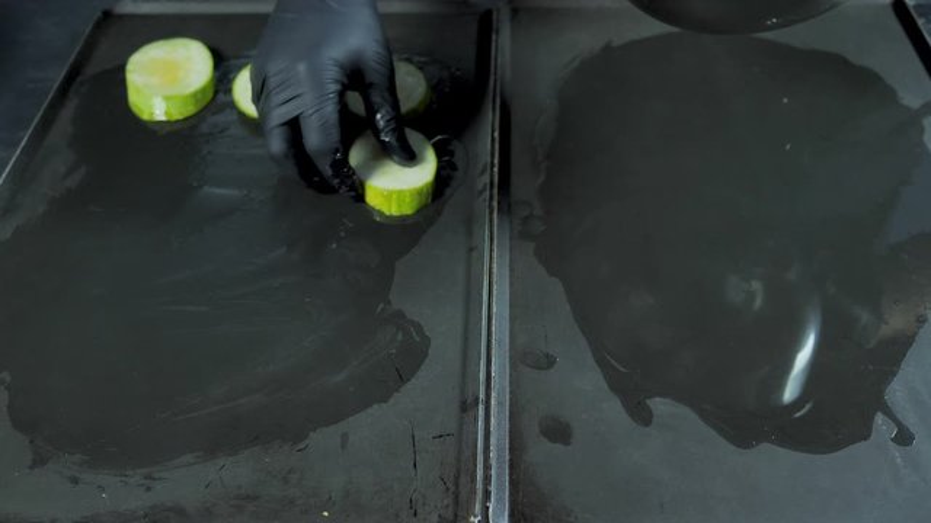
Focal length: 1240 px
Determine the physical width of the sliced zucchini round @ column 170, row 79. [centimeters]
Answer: 6.7
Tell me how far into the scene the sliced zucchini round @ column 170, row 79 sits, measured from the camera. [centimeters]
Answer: 87.7
